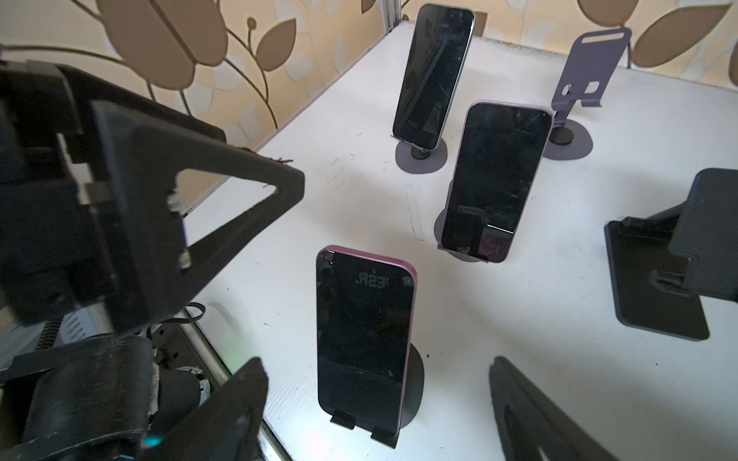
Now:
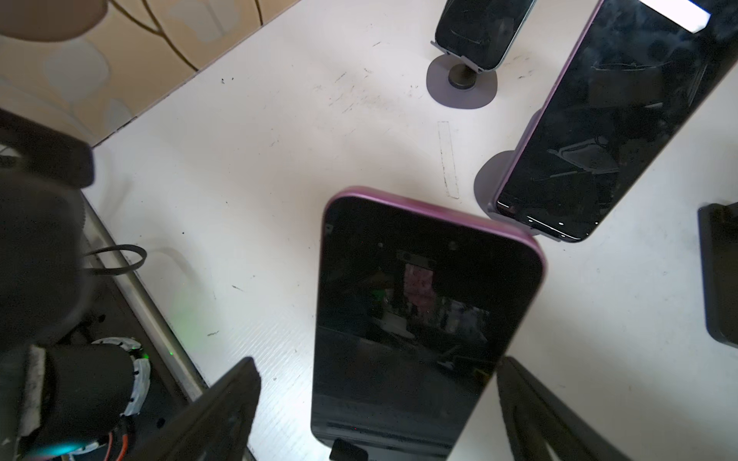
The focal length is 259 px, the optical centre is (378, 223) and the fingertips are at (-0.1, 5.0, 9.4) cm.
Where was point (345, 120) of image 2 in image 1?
[339, 193]
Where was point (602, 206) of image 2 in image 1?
[508, 235]
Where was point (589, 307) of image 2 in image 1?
[525, 311]
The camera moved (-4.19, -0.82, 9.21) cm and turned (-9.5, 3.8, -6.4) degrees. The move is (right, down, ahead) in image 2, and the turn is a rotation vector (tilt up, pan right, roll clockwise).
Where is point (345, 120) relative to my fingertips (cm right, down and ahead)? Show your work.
Same point in image 1: (339, 193)
Lens distortion: small, but non-square pixels can throw off triangulation
Estimated depth ≈ 29.6 cm
Right of the camera ≈ -3.7 cm
Down from the camera ≈ -11.0 cm
From the fingertips = (right, down, depth) - fingertips = (-3.7, -11.0, 29.6) - (-0.1, 5.0, 9.4) = (-3.6, -16.0, 20.2) cm
Is that point where the fingertips would close? no
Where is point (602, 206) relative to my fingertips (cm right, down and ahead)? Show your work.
Same point in image 1: (508, 235)
Lens distortion: small
Corrected for the turn = (508, 235) rotated by (9.5, -3.8, 6.4) degrees = (488, 205)
Disparity in x = 488 - 602 = -114 px
Pixels from centre = 488 - 378 = 110 px
Depth = (focal length · move right - pixels from centre · move ahead) / disparity = (259 · (-4.19) - 110 · 9.21) / (-114) = (-1085.21 - 1013.1) / (-114) = -2098.31 / (-114) = 18.4 cm
Right of the camera = (x - centre x) · depth / focal length = (602 - 378) · 18.4 / 259 = 15.9 cm
Down from the camera = (y - centre y) · depth / focal length = (206 - 223) · 18.4 / 259 = -1.2 cm
From the fingertips = (right, down, depth) - fingertips = (15.9, -1.2, 18.4) - (-0.1, 5.0, 9.4) = (16.0, -6.2, 9.0) cm
Is that point where the fingertips would close? no
